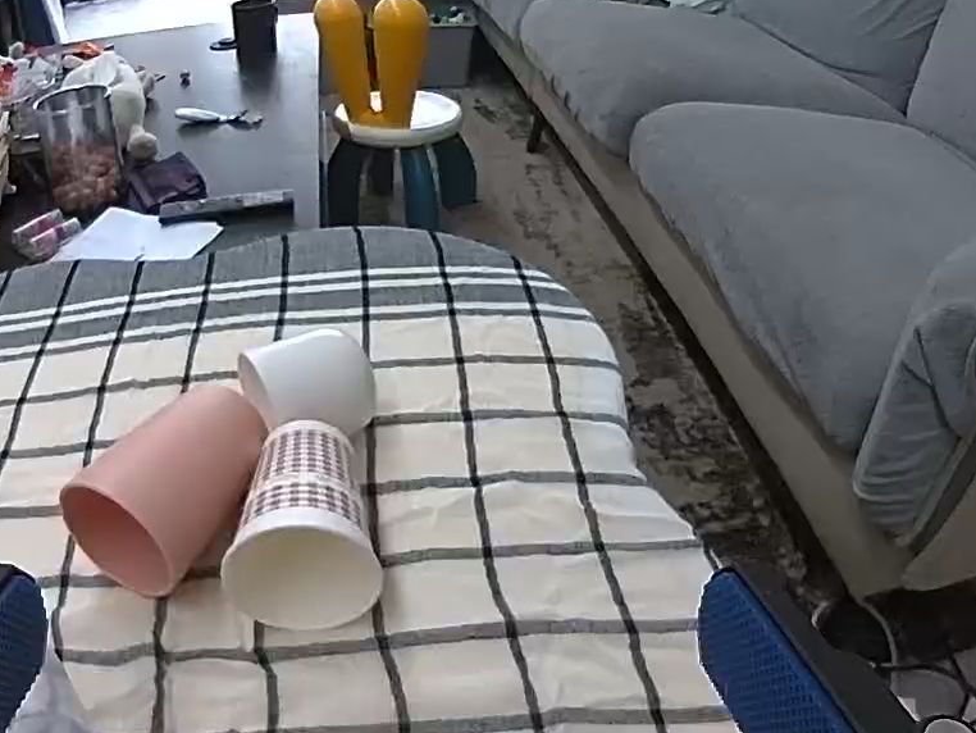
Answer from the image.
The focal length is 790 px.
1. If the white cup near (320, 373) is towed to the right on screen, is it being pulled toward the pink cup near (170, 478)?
no
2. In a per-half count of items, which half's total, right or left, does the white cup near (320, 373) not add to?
right
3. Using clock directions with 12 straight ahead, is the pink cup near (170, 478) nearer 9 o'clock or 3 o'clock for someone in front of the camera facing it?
3 o'clock
